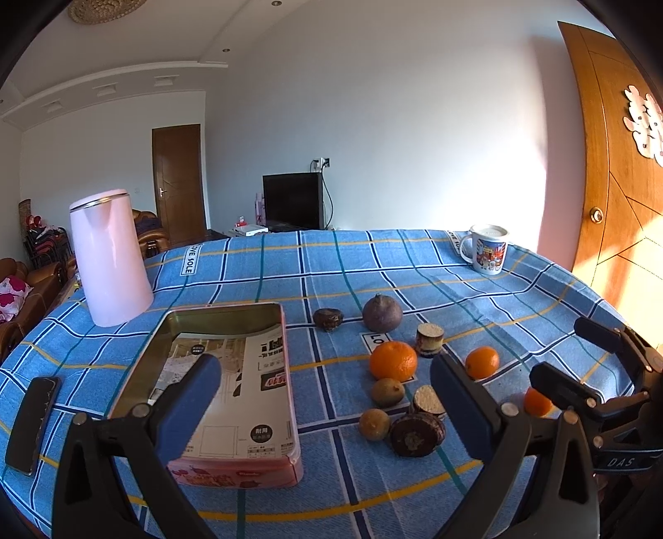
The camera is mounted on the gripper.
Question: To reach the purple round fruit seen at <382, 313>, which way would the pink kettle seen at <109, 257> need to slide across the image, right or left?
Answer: Right.

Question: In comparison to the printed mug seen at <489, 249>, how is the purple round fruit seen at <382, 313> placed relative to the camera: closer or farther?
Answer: Closer.

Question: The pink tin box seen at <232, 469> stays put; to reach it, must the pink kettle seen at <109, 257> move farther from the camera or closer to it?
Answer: Closer.

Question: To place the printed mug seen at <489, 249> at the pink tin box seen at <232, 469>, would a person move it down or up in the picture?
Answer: Down.

